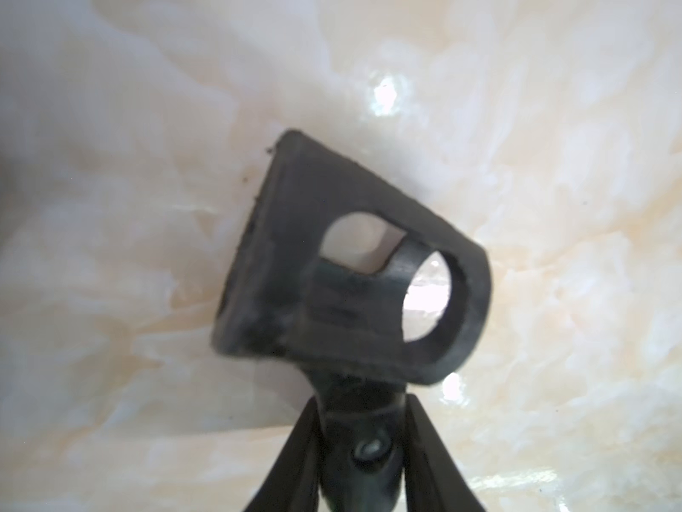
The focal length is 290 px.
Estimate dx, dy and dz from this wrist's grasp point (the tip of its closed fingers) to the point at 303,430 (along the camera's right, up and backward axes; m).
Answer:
(-0.018, 0.005, 0.018)

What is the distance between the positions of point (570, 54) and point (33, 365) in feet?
0.50

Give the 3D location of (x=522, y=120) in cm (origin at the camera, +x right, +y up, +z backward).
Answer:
(4.7, 3.3, -7.0)

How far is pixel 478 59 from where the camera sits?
0.209 ft

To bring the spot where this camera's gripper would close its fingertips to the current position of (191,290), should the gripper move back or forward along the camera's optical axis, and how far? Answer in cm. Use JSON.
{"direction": "back", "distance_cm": 2.0}

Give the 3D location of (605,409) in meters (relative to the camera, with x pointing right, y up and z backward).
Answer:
(0.125, -0.068, -0.126)

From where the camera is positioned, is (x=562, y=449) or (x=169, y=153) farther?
(x=562, y=449)

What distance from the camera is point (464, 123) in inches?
2.71

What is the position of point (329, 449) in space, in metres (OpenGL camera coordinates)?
(-0.002, -0.043, -0.069)

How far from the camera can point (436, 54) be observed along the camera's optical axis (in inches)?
2.46

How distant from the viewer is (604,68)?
6.8 centimetres

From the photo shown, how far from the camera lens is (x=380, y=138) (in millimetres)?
68

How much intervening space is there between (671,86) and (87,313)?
16.5cm

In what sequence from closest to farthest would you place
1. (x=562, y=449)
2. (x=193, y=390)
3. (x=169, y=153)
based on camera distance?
(x=169, y=153), (x=193, y=390), (x=562, y=449)

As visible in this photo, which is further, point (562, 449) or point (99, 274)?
point (562, 449)

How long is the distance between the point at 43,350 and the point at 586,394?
19.0cm

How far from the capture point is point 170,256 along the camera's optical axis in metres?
0.07

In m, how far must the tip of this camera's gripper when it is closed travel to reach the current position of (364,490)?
0.02

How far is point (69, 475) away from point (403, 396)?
10.2 centimetres

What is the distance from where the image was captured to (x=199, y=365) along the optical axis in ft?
0.28

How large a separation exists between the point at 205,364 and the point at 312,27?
0.08 m

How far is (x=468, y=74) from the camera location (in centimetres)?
6.5

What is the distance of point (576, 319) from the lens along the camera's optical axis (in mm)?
101

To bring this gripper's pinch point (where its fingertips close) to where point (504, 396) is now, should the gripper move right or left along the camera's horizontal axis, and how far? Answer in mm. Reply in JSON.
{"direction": "right", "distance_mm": 57}

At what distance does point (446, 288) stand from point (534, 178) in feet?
0.13

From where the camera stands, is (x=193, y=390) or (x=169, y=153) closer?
(x=169, y=153)

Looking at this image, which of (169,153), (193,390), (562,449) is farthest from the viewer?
(562,449)
